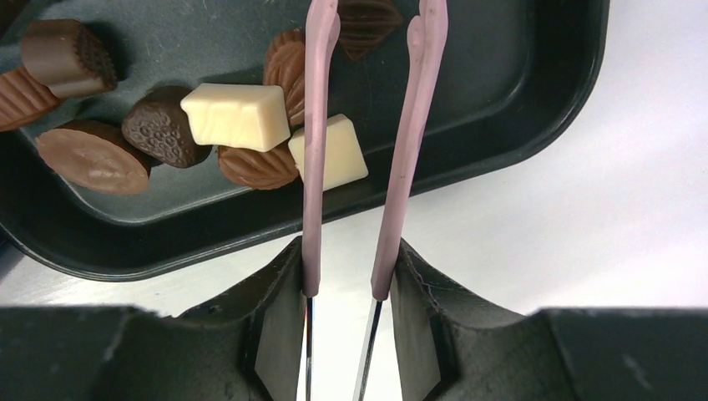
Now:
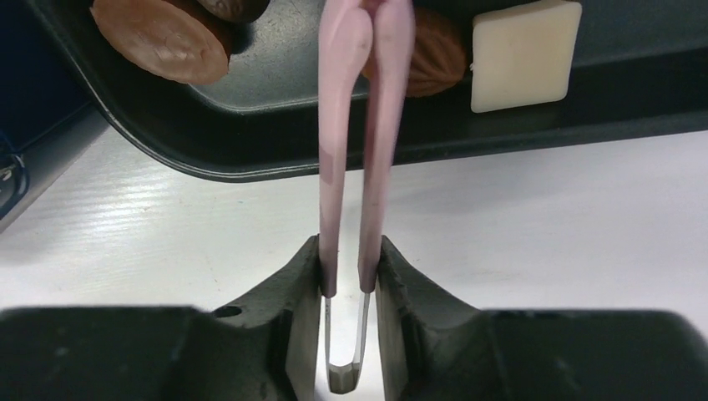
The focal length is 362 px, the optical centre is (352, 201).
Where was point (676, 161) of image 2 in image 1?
[479, 198]
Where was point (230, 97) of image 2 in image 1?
[130, 212]
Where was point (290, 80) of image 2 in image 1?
[176, 192]
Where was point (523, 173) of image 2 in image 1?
[376, 227]
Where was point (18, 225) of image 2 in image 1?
out of view
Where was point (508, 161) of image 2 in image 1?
[361, 220]
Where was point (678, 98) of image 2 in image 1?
[440, 163]
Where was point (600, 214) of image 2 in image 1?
[447, 245]
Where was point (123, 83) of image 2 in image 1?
[34, 220]
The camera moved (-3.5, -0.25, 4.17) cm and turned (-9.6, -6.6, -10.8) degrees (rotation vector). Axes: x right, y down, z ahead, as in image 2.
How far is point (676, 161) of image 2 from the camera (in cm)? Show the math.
Same point in image 1: (479, 198)
Lens distortion: small
Corrected for the turn = (479, 198) rotated by (9.6, 6.6, 10.8) degrees = (534, 165)
Shift in x = 534 − 676 = -142 px
Pixels from centre = 534 − 352 = 182 px
Depth = (focal length × move right − pixels from centre × move ahead) / shift = (362 × (-3.5) − 182 × 4.17) / (-142) = (-1267 − 758.94) / (-142) = -2025.94 / (-142) = 14.3 cm
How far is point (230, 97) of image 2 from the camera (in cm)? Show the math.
Same point in image 1: (130, 212)
Lens distortion: small
Corrected for the turn = (130, 212) rotated by (9.6, 6.6, 10.8) degrees = (188, 116)
Shift in x = 188 − 230 = -42 px
Pixels from centre = 188 − 352 = -164 px
Depth = (focal length × move right − pixels from centre × move ahead) / shift = (362 × (-3.5) − (-164) × 4.17) / (-42) = (-1267 − (-683.88)) / (-42) = -583.12 / (-42) = 13.9 cm
